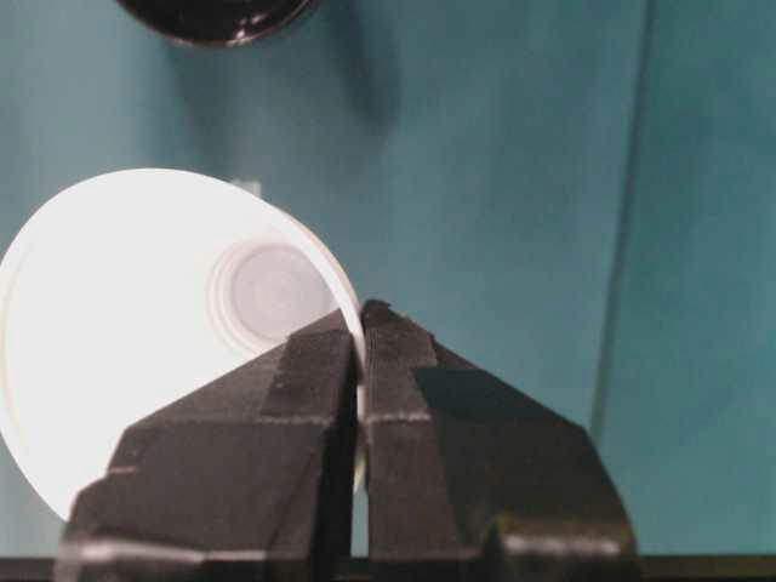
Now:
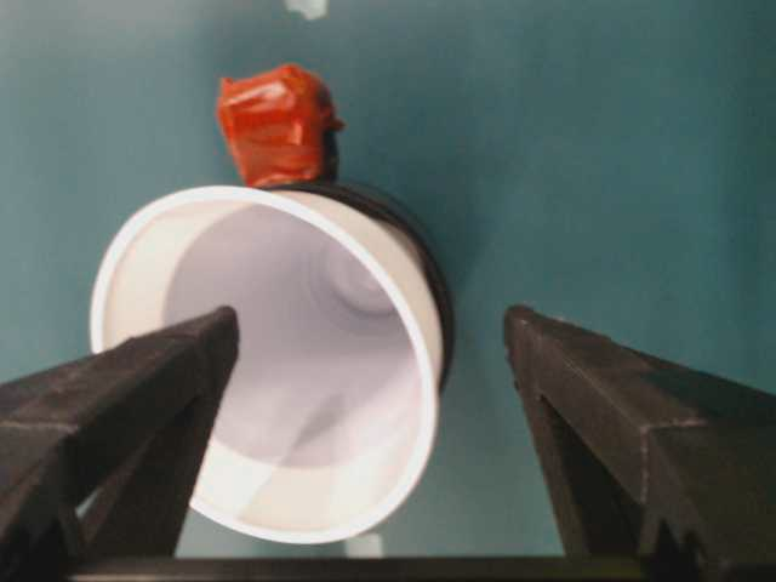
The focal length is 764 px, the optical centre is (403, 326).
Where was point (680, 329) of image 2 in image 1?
[533, 30]
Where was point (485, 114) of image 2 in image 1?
out of view
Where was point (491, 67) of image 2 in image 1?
out of view
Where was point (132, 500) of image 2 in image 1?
on the gripper
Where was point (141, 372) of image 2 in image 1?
on the gripper
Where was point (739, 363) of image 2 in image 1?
[577, 68]
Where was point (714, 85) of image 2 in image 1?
out of view
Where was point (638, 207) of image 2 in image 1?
out of view
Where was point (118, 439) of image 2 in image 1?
on the gripper
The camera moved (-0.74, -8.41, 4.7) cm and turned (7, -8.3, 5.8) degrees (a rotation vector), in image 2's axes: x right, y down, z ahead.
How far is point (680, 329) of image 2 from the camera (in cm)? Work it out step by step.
Match in image 1: (533, 30)
Lens distortion: small
Corrected for the turn = (533, 30) rotated by (-7, 8.3, -5.8) degrees = (617, 108)
Shift in y = 108 - 329 = -221 px
Pixels from centre = 108 - 326 = -218 px
Depth = (focal length * move down - pixels from centre * move ahead) / shift = (764 * (-8.41) - (-218) * 4.7) / (-221) = (-6425.24 - (-1024.6)) / (-221) = -5400.64 / (-221) = 24.4 cm
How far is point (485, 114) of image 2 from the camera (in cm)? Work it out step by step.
Match in image 1: out of view, so can't triangulate
Depth by eye ~ 23.0 cm
